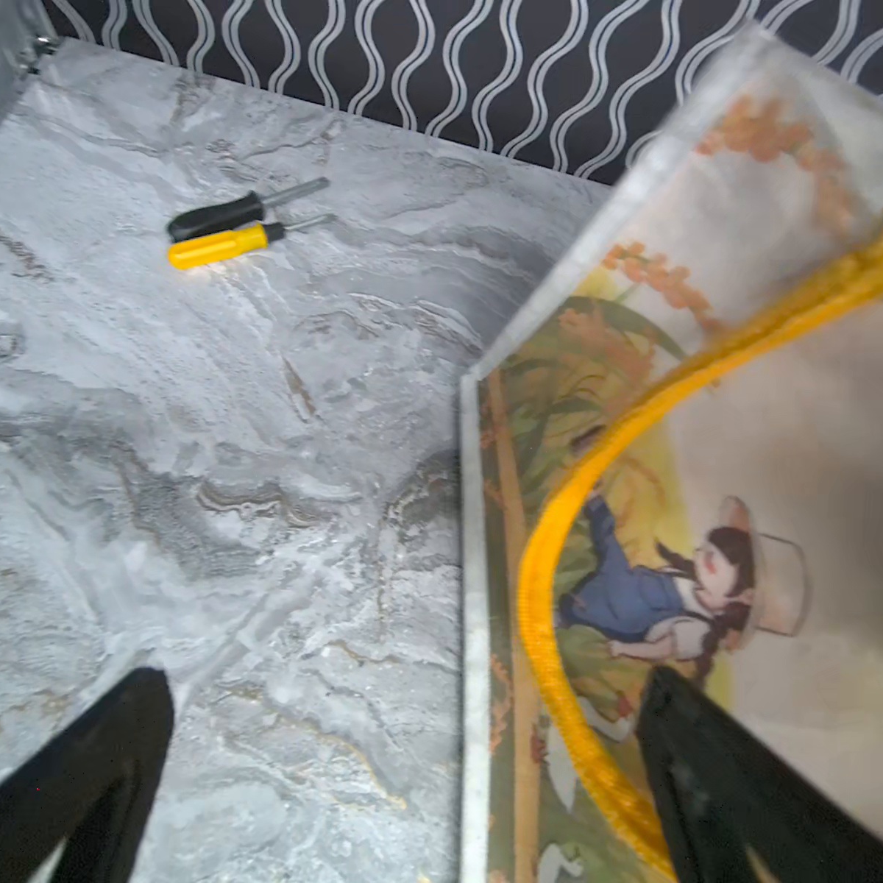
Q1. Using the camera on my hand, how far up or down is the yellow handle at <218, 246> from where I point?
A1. 2.8 cm up

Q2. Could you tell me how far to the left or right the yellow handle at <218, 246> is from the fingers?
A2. 14.4 cm left

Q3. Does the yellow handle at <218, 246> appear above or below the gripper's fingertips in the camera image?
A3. Above

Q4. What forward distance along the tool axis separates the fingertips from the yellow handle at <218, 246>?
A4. About 33.2 cm

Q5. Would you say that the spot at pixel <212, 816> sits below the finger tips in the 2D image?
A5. Yes

